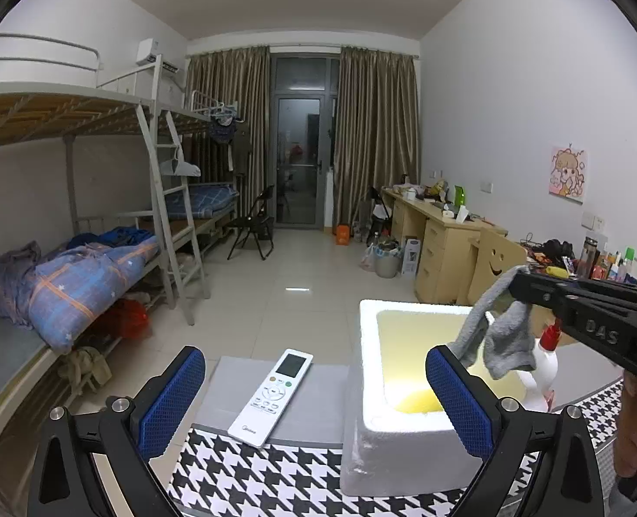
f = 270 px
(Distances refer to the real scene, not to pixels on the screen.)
<question>dist pixel (228, 172) to pixel (222, 314)?</question>
<answer>232 cm.</answer>
<question>Camera-to-pixel (377, 369) range?</question>
<answer>21 cm.</answer>
<question>I need to know if pixel (148, 289) is closer than 84 cm to the camera.</question>
<answer>No.</answer>
<question>How far back from pixel (329, 482) is pixel (111, 349) along the optical axis?</question>
<answer>92 cm.</answer>
<question>Which is closer to the camera if you compare pixel (222, 314) and pixel (228, 172)?</question>
<answer>Pixel (222, 314).</answer>
<question>Depth of pixel (342, 272) from the viewer?</question>
<answer>260 cm.</answer>
